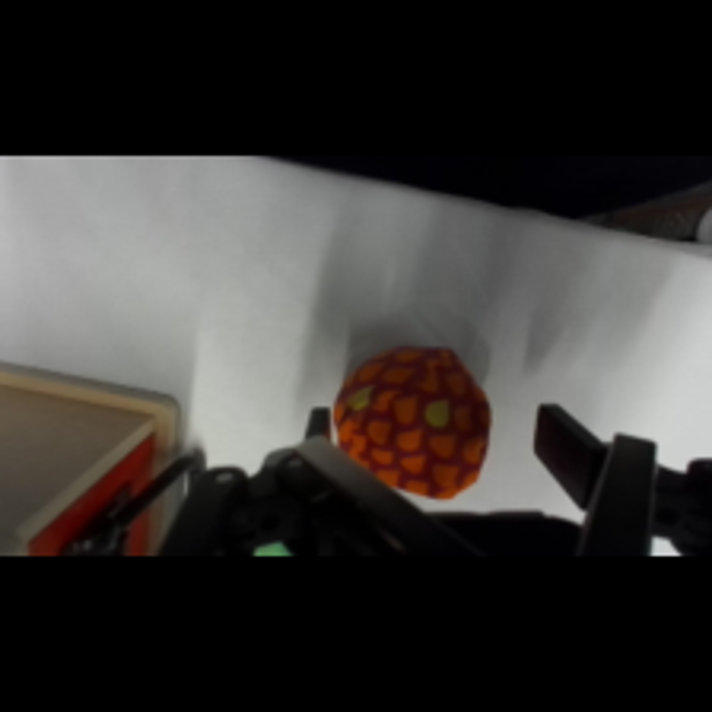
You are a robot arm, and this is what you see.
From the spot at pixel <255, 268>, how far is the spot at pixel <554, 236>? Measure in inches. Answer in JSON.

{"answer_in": 5.5}

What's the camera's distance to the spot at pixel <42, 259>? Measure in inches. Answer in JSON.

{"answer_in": 7.4}

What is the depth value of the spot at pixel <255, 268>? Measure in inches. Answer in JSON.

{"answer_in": 7.3}

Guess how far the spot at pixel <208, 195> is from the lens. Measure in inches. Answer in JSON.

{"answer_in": 7.0}

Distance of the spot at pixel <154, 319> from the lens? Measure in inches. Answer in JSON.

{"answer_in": 7.6}

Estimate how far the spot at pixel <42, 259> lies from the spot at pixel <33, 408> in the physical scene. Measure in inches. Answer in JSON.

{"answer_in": 2.9}

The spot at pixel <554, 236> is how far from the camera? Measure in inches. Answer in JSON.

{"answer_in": 7.0}

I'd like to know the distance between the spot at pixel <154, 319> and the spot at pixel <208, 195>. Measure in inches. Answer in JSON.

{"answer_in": 2.6}

